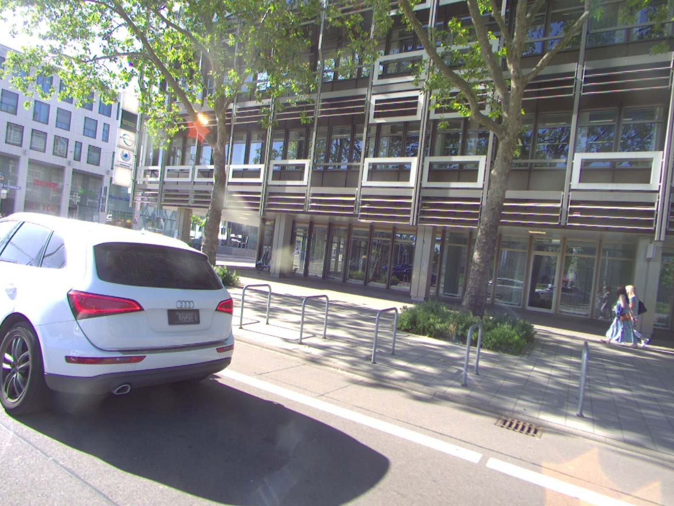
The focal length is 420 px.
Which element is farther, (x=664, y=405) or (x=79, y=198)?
(x=79, y=198)

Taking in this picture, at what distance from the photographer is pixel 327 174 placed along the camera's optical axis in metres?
19.2

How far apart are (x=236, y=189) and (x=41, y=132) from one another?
47.8 meters

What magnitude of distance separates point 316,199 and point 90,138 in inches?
2118

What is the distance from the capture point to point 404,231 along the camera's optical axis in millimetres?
20639

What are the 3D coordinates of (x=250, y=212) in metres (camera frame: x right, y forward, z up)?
(-4.48, 21.56, 2.02)

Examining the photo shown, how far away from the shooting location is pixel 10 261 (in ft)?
12.9

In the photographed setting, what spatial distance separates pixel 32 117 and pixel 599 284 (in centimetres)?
6278

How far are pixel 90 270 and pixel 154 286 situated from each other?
483 mm

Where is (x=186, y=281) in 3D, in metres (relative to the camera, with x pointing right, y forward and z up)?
(-1.40, 3.86, -0.26)

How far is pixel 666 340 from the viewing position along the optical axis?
44.9ft

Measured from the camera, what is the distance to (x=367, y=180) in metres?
17.9

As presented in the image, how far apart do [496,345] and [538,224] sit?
7178mm

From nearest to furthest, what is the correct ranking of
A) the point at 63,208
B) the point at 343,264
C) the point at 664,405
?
the point at 664,405 → the point at 343,264 → the point at 63,208

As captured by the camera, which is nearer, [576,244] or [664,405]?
[664,405]

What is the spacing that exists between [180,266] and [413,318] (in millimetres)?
7251

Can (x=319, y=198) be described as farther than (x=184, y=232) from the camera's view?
No

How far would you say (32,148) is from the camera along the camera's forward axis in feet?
173

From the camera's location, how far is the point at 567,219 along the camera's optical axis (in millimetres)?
14264

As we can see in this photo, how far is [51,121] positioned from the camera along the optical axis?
54006 mm

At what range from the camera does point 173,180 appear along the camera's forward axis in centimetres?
2290

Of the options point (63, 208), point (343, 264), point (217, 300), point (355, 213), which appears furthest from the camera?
point (63, 208)

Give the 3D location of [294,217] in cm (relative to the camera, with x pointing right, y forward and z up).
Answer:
(-221, 2170, 178)
